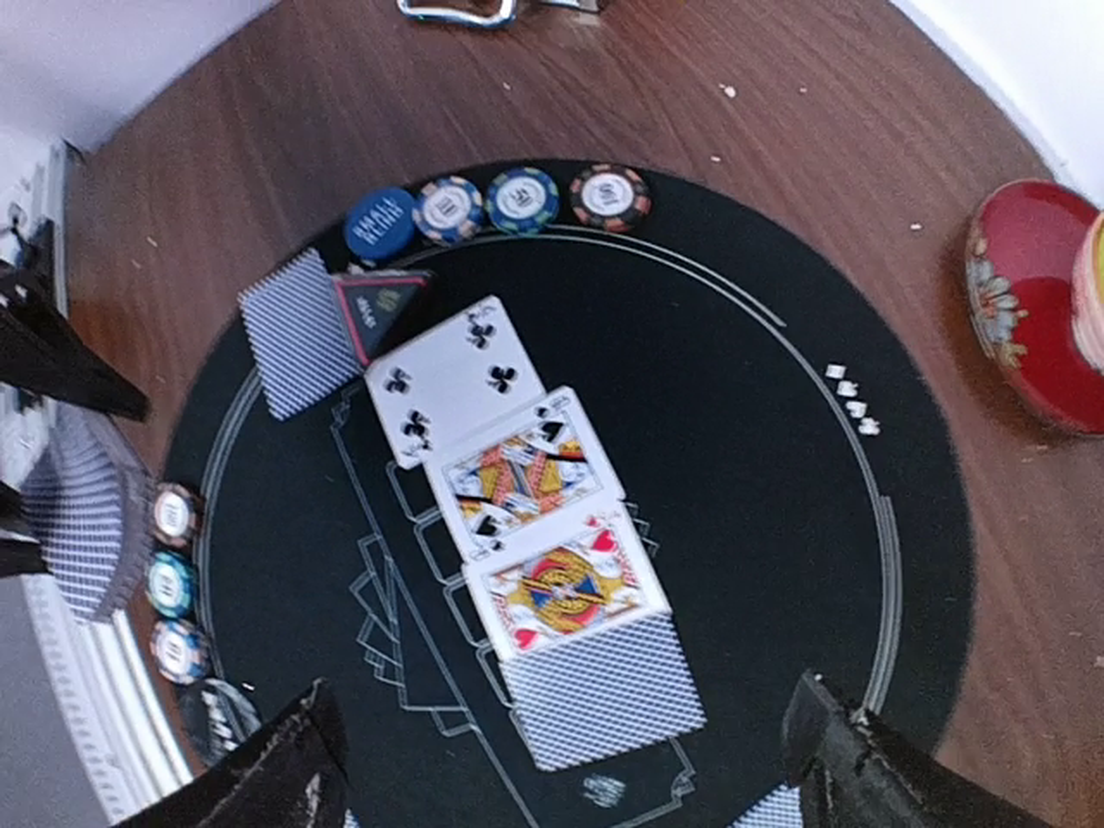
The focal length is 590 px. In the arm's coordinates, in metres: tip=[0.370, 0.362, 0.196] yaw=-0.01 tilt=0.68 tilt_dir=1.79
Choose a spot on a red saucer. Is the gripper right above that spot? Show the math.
Red saucer: pixel (1028, 228)
Going straight down, the gripper lands at: (640, 616)
Error right in the image ≈ 0.250 m
Error up in the image ≈ 0.194 m
Image right, in the arm's axes = (cos(yaw), sin(yaw)) = (cos(-0.01), sin(-0.01)) = (1.000, -0.010)
Image up, in the arm's axes = (-sin(yaw), cos(yaw)) = (0.010, 1.000)
Move = error right · image right + error up · image up = 0.250 · (1.000, -0.010) + 0.194 · (0.010, 1.000) = (0.252, 0.192) m
Target = tip + move = (0.370, 0.362) + (0.252, 0.192) = (0.622, 0.554) m
Distance to move = √(0.252² + 0.192²) = 0.317 m
Lined up (within 0.02 m)? 0.317 ≥ 0.02, so no
